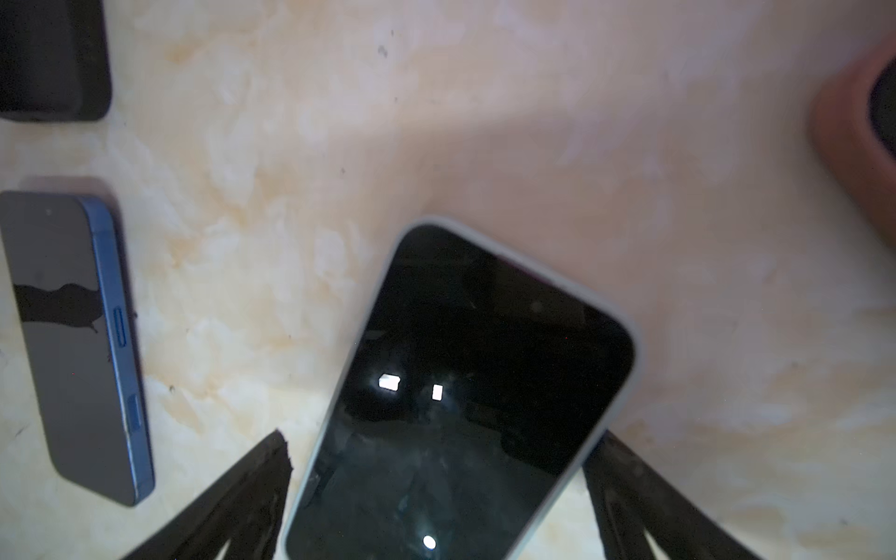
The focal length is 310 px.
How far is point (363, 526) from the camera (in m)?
0.116
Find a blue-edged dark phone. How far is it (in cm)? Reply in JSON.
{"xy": [101, 456], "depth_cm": 16.0}
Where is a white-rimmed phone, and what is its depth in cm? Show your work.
Position in the image: (483, 386)
Edges: (341, 377), (573, 473)
Size in the image = sqrt((573 - 341)**2 + (473 - 377)**2) = 251 px
True size ~ 7.8 cm
Distance from the camera = focal length * true size / size in the image = 310 * 7.8 / 251 = 9.6 cm
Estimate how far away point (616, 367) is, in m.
0.086
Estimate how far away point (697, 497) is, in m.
0.090
